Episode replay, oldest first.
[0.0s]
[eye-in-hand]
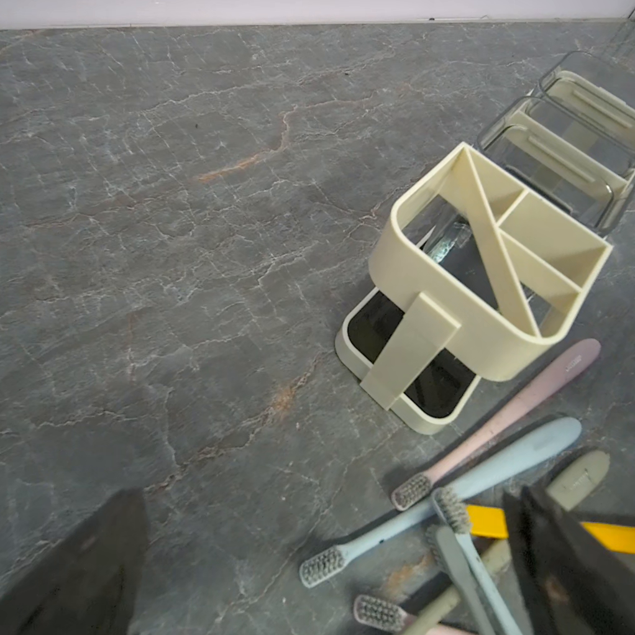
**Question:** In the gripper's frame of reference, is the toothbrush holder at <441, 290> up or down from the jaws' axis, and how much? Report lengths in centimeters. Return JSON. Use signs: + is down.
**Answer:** {"down_cm": -0.8}

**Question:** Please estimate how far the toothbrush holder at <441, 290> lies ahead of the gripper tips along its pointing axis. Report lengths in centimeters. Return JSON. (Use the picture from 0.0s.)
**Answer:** {"estimate_cm": 8.5}

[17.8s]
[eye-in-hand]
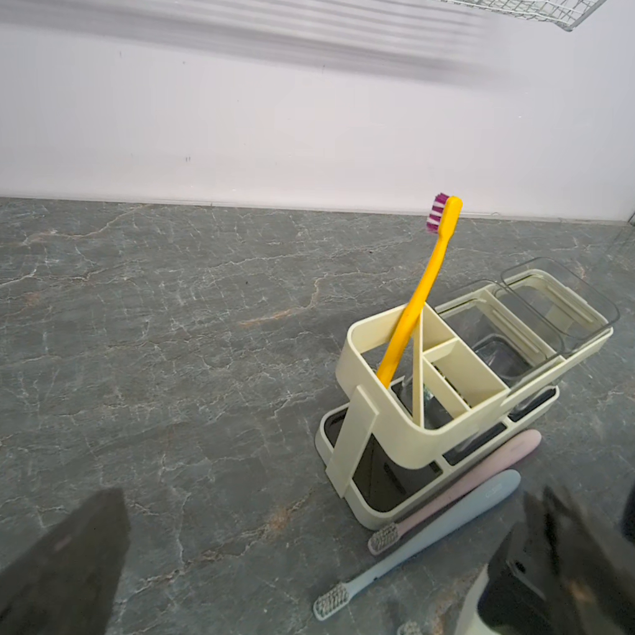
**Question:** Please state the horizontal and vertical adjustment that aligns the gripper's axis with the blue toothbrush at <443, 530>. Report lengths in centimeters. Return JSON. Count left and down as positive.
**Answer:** {"left_cm": -8.6, "down_cm": 19.2}

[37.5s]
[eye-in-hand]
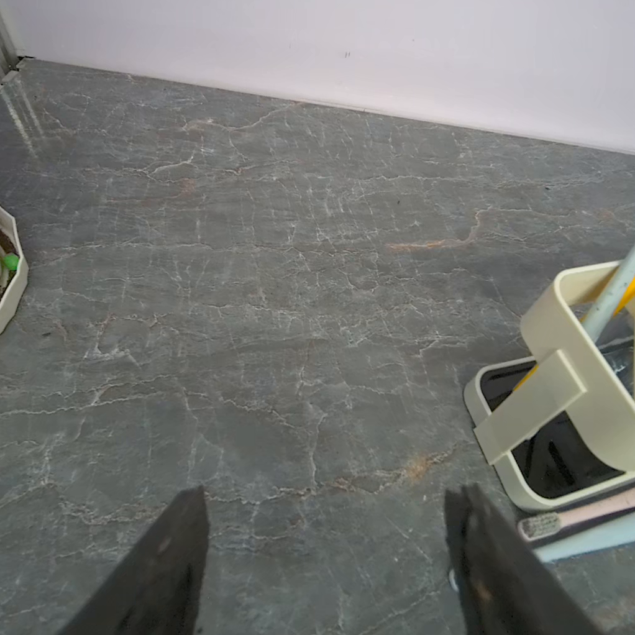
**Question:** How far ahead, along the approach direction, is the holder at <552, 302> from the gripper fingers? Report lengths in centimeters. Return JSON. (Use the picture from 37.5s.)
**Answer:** {"estimate_cm": 10.7}

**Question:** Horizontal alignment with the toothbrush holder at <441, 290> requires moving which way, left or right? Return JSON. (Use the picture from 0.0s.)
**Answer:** {"estimate": "right"}

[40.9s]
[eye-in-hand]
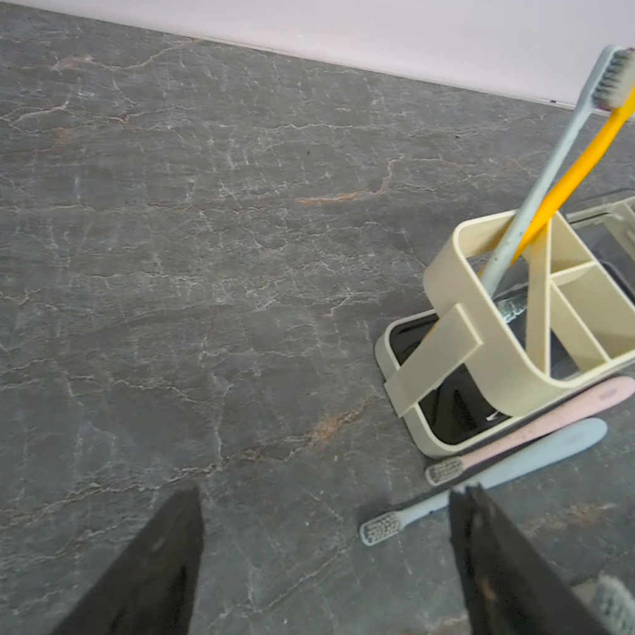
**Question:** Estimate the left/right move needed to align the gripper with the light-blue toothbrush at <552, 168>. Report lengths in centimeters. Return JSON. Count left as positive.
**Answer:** {"left_cm": -10.7}

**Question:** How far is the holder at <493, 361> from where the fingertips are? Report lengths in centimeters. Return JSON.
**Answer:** {"estimate_cm": 11.1}

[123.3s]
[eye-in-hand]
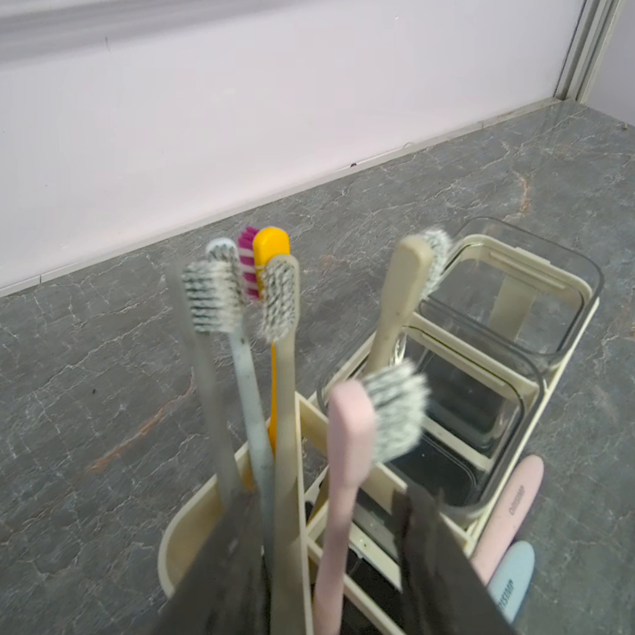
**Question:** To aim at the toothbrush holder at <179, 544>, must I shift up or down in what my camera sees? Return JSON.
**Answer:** {"estimate": "down"}

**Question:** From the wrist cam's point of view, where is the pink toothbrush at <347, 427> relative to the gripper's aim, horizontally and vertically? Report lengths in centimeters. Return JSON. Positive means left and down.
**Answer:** {"left_cm": -0.5, "down_cm": -3.4}

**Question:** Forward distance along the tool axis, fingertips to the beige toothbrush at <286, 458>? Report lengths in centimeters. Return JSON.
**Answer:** {"estimate_cm": 4.0}

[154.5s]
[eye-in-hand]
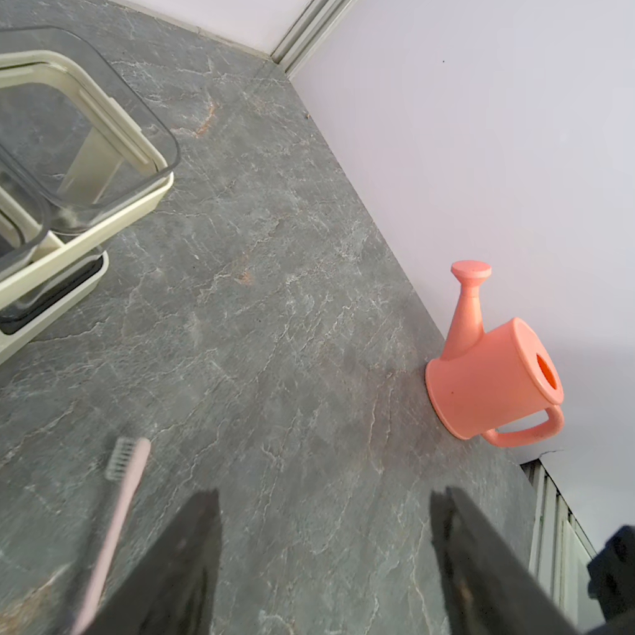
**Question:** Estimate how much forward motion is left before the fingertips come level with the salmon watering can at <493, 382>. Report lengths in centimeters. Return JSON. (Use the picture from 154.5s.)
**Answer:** {"estimate_cm": 28.9}

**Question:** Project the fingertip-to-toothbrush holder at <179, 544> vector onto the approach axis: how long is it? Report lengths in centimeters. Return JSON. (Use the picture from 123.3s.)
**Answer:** {"estimate_cm": 2.3}

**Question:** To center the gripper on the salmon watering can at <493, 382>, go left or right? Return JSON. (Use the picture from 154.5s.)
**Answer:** {"estimate": "right"}

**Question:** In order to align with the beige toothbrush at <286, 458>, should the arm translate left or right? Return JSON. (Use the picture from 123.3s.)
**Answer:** {"estimate": "left"}

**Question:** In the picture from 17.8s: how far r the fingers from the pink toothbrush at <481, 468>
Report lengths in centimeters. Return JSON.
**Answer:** {"estimate_cm": 28.6}

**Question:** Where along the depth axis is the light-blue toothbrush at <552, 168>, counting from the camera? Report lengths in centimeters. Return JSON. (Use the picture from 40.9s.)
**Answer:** {"estimate_cm": 19.3}

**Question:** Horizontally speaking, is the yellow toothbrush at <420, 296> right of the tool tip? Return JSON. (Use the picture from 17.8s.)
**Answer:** {"estimate": true}

